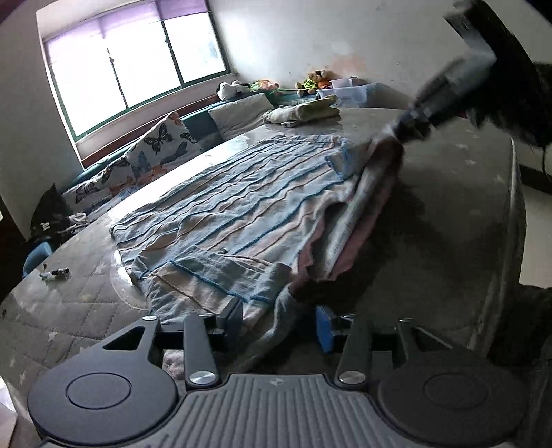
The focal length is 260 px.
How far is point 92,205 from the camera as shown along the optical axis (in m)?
1.481

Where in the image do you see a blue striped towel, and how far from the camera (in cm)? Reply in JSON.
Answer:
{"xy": [234, 206], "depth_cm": 35.2}

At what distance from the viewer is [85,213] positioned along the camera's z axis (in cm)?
133.8

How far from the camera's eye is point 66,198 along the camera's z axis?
4.572ft

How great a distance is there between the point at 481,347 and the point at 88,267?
0.501 metres

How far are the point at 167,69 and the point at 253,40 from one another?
1053 millimetres

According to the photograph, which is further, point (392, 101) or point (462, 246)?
point (392, 101)

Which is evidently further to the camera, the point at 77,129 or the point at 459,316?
the point at 77,129

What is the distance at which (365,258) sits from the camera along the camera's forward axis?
0.213 m

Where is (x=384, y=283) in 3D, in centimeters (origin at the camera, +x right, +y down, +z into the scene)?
(8.2, 3.2, 18.7)

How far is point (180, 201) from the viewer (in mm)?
429

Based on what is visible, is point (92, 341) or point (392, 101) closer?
point (92, 341)

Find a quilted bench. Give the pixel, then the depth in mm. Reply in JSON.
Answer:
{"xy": [459, 214], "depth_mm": 222}

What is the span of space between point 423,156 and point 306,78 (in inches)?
91.91

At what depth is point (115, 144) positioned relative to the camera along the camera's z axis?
1881 mm

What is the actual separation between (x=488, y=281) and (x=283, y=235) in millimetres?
197

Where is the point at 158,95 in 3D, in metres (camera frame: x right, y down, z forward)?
(-1.385, -1.687, 2.367)

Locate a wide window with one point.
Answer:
(135, 65)

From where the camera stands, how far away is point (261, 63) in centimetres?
237.8

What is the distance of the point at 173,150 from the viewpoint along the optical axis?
1.805 metres

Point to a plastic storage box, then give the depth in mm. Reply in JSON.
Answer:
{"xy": [348, 90], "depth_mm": 1642}
